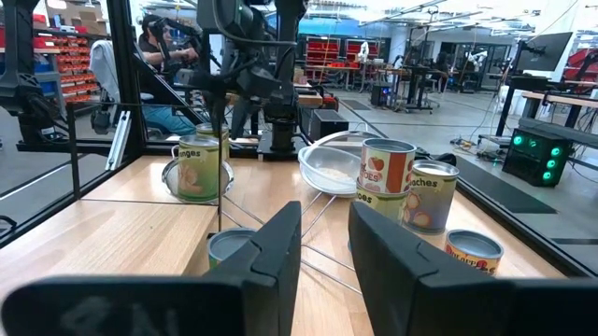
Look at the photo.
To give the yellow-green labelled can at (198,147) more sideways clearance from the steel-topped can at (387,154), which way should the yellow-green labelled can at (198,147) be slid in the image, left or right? left
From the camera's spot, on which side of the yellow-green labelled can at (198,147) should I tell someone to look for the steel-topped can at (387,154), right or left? right
